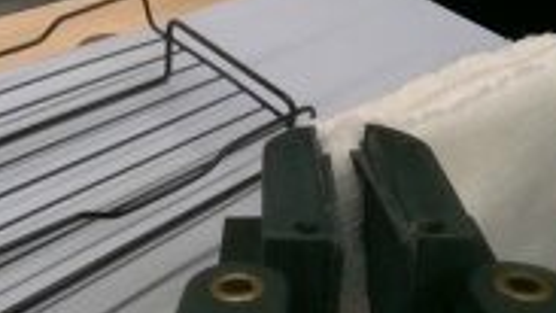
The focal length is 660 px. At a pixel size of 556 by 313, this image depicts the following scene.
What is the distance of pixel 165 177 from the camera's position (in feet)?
1.159

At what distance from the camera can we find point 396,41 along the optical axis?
50.8cm

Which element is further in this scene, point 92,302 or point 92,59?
point 92,59

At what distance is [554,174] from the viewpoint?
0.486 ft

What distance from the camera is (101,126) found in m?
0.380

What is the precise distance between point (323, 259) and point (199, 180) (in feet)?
0.927

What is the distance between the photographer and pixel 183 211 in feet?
1.101

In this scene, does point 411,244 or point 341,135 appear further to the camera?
point 341,135

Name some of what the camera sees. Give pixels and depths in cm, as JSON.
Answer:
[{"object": "fabric", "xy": [481, 162], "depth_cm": 12.3}]

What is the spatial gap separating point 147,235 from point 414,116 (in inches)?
9.06

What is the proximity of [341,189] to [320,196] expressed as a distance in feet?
0.040

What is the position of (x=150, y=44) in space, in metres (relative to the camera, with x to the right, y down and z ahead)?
(-0.089, -0.079, 0.457)

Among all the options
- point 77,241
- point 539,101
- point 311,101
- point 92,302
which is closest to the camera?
point 539,101

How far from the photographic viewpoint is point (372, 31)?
0.516m

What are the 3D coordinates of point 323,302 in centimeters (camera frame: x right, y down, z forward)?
(0.5, 1.7, 7.9)

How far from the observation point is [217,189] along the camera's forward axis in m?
0.351

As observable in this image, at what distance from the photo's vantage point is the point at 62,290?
0.942 ft

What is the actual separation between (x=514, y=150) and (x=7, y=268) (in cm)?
23.9
